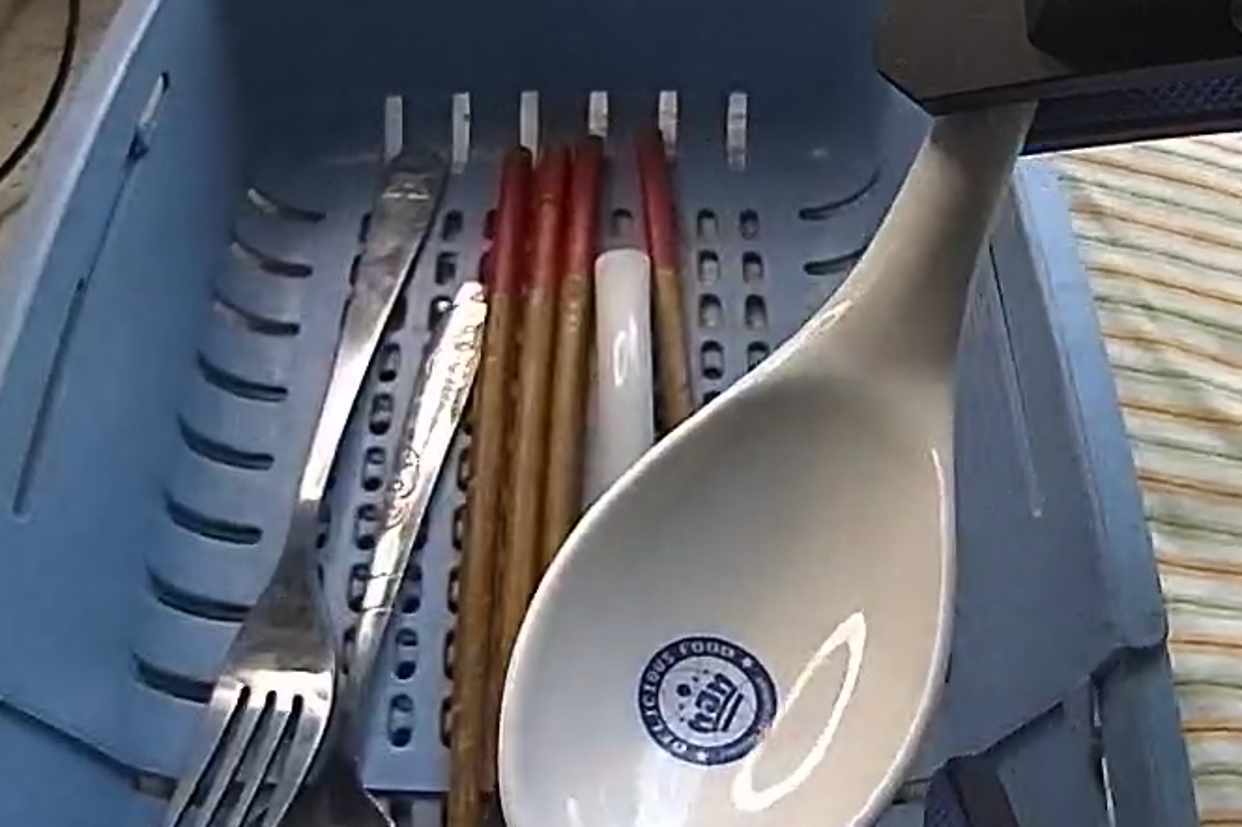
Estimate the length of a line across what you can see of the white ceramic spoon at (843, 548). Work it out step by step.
Real size ≈ 3.5 cm
Endpoints: (696, 418), (948, 641)
Size in pixels = √((948 − 696)² + (641 − 418)²) = 337 px
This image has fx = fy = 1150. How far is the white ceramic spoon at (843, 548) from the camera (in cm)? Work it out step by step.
Distance from the camera = focal length × real size / size in pixels = 1150 × 3.5 / 337 = 11.9 cm
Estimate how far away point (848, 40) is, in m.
0.256
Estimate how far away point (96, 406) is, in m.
0.178
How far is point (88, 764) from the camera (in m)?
0.166
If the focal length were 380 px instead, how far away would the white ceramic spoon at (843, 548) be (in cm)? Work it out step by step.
Distance from the camera = focal length × real size / size in pixels = 380 × 3.5 / 337 = 3.9 cm
